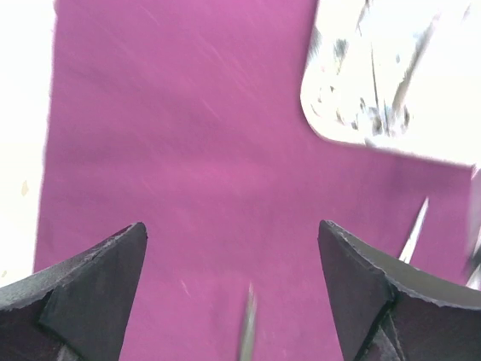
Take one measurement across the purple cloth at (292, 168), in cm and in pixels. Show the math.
True span: about 36.9 cm
Edges: (46, 168), (457, 168)
Span in the image = 457 - 46 = 411 px
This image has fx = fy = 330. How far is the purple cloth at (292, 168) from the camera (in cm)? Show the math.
Distance = focal length * true span / span in the image = 330 * 36.9 / 411 = 29.6 cm
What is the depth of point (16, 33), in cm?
25.2
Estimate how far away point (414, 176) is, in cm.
31.3
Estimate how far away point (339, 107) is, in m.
0.29
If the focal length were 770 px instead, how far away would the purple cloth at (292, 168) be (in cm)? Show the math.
Distance = focal length * true span / span in the image = 770 * 36.9 / 411 = 69.1 cm
